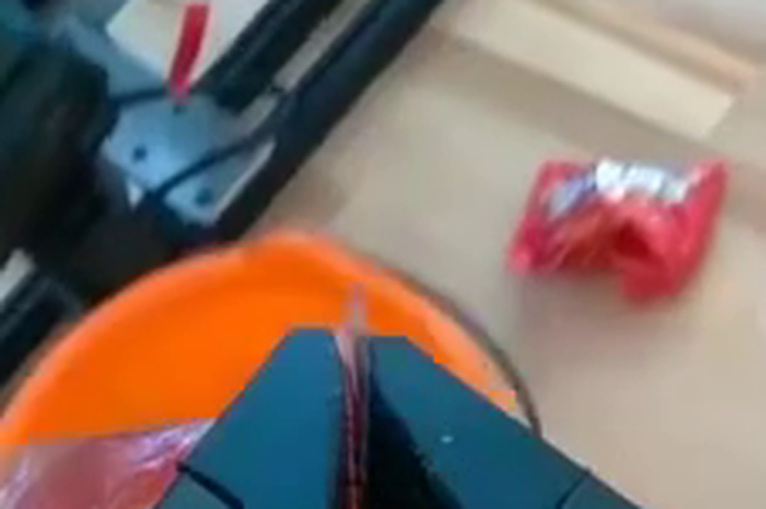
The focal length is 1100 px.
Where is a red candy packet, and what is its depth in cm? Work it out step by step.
Location: (621, 215)
Endpoints: (521, 227), (714, 233)
Size in the image = √((714 − 521)² + (233 − 227)²) = 193 px
True size ≈ 6.9 cm
Depth = focal length × true size ÷ size in the image = 1100 × 6.9 ÷ 193 = 39.3 cm
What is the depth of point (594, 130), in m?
0.45
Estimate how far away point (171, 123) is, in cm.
53.6
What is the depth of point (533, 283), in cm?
42.8
